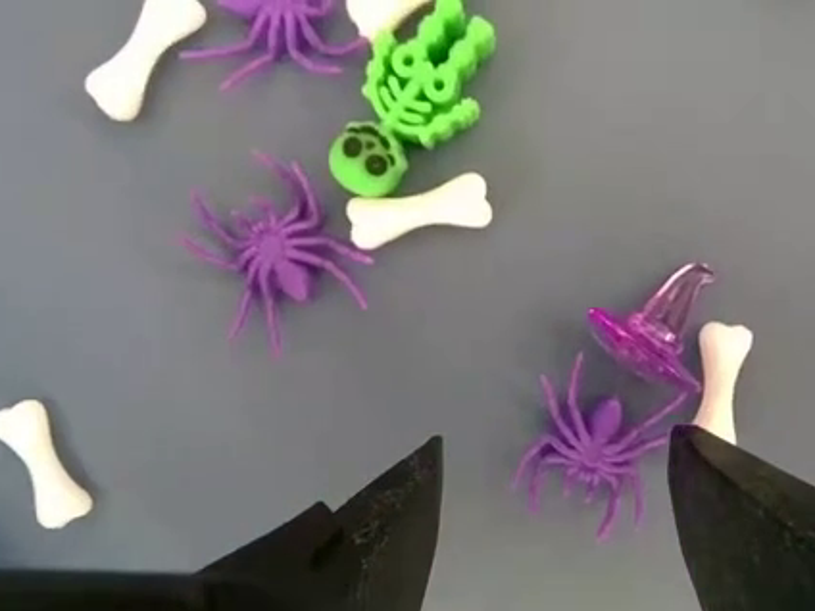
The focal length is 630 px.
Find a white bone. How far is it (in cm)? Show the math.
Location: (18, 423)
Opposite edges: (11, 408), (71, 520)
Apparent size = sqrt((71 - 11)^2 + (520 - 408)^2) = 127 px
Real size: about 2.4 cm
Distance = focal length * real size / apparent size = 630 * 2.4 / 127 = 11.9 cm
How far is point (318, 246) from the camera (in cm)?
11.3
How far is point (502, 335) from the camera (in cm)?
11.5
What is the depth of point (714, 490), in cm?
8.8
